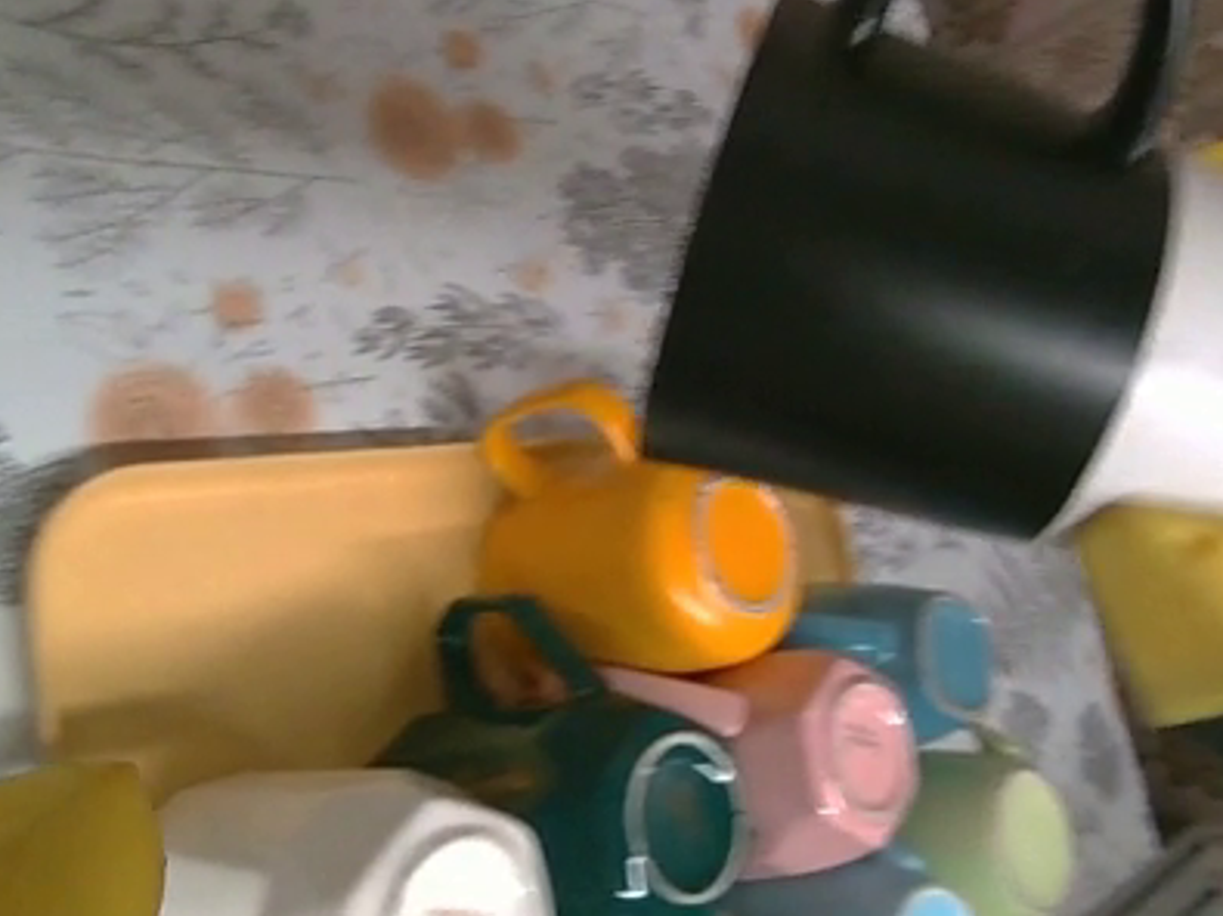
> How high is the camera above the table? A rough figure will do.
The camera is at 37 cm.
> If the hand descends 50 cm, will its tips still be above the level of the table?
no
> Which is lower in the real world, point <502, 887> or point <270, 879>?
It's point <270, 879>.
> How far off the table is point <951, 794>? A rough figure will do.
It's 9 cm up.
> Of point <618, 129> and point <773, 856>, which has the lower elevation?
Point <618, 129> is lower.
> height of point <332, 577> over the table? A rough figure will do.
It's 0 cm up.
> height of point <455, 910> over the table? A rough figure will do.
Its height is 11 cm.
